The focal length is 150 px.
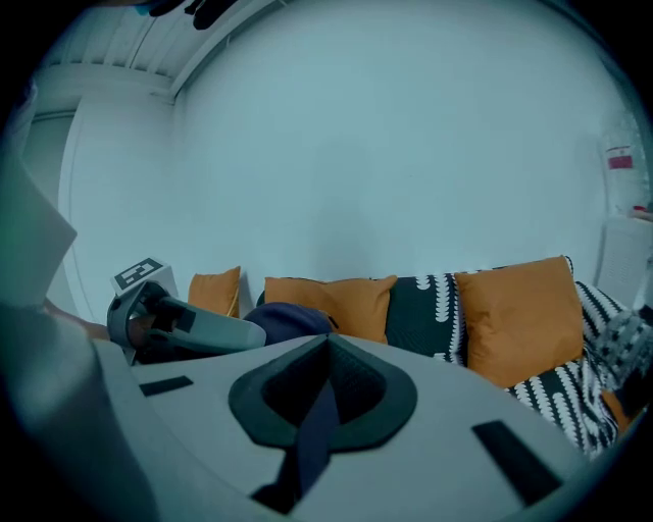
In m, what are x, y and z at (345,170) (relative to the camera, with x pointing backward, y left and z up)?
(-0.549, -0.068, 0.344)

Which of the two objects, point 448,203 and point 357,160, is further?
point 357,160

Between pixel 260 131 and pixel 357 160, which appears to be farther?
pixel 260 131

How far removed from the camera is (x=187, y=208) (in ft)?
3.02

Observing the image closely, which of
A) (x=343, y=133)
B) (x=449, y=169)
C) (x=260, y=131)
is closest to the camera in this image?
(x=449, y=169)

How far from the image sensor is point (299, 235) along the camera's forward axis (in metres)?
0.69

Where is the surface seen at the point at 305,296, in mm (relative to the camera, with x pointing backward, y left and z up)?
(-527, 78, -131)

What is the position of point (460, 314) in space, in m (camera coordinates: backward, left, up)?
(-0.431, -0.473, -0.198)

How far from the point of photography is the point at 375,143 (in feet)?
1.57

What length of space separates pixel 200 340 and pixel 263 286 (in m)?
0.82

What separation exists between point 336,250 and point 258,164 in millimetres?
585

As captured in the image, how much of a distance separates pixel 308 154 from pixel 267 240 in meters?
0.45

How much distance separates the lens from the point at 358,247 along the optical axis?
615mm

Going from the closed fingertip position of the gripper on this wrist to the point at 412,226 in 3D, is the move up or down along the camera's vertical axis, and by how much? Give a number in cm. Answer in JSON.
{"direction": "up", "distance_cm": 17.2}

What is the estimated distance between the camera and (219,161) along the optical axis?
0.74 m

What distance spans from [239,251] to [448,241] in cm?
103.7

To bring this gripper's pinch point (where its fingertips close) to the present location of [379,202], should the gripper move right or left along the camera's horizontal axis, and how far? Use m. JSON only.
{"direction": "right", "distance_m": 0.198}

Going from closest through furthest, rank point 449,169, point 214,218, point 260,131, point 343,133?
point 449,169 < point 343,133 < point 260,131 < point 214,218

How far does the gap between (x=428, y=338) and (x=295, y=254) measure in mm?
668

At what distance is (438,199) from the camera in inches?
18.15

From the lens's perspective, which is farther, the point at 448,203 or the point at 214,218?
the point at 214,218

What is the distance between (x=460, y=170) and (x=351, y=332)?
662mm

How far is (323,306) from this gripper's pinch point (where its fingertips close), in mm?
384

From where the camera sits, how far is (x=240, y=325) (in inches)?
4.59

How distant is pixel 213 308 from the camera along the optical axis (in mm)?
752

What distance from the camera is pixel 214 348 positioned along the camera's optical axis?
3.86 inches

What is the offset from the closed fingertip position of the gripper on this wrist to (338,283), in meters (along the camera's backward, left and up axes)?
(-0.411, -0.042, -0.032)
